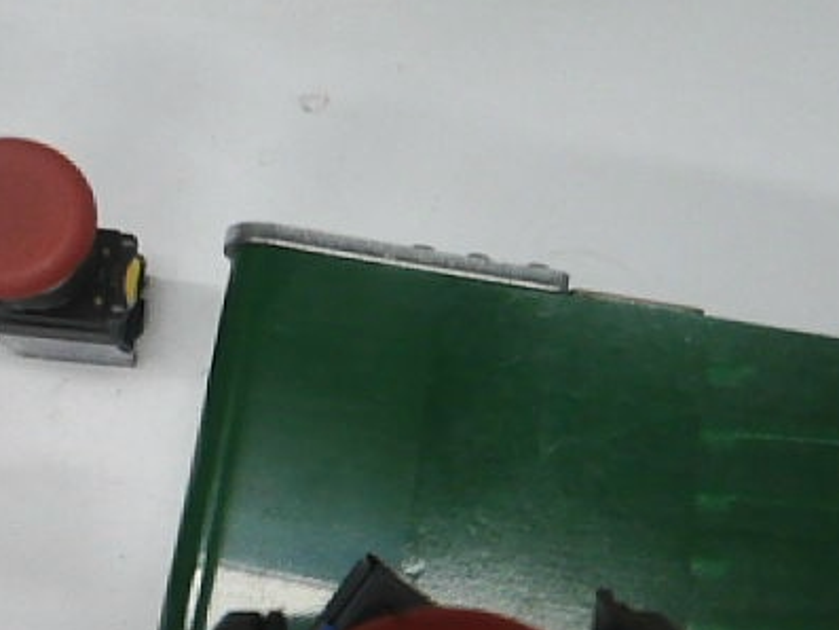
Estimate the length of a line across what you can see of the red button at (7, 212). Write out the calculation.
Actual size ~ 3.7 cm
Edge pixels: (7, 138), (7, 299)
Apparent size = 299 - 138 = 161 px
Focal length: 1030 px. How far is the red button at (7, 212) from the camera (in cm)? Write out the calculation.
Depth = focal length * actual size / apparent size = 1030 * 3.7 / 161 = 23.7 cm
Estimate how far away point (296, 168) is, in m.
0.320
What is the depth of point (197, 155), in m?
0.318
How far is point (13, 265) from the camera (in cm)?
23.0
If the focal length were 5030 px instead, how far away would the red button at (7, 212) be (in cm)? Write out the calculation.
Depth = focal length * actual size / apparent size = 5030 * 3.7 / 161 = 115.6 cm
